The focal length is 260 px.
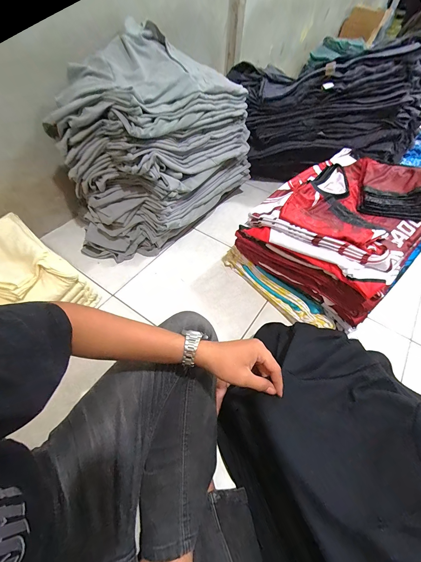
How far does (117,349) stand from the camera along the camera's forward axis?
1.275 feet

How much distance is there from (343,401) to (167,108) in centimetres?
74.5

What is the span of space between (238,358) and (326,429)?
9.15 inches

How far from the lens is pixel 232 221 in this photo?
1.056 m

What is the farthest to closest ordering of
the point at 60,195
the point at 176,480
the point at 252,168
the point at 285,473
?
the point at 252,168, the point at 60,195, the point at 285,473, the point at 176,480

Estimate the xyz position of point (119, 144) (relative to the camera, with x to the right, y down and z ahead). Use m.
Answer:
(-0.207, -0.310, 0.587)

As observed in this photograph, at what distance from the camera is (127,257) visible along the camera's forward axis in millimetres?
853

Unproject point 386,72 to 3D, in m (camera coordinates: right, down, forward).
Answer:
(0.539, -0.636, 0.791)

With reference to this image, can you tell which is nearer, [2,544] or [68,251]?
[2,544]

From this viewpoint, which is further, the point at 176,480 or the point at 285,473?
the point at 285,473

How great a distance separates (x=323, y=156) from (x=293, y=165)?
0.372 feet

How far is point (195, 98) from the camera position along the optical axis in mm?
678

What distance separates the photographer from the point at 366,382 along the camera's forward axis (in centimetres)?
46.9

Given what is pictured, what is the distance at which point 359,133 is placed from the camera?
892 mm

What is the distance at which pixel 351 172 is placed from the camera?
817 millimetres

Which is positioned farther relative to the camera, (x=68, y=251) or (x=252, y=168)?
(x=252, y=168)

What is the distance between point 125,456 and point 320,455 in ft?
1.104

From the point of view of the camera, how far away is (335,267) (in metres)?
0.577

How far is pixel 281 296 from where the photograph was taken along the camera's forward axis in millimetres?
766

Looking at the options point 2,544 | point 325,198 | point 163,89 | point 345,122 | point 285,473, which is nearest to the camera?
point 2,544

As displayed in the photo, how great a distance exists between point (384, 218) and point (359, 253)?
0.279 m

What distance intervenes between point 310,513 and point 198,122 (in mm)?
913

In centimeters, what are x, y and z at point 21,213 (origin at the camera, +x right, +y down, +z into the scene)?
(-59.0, -21.1, 80.6)
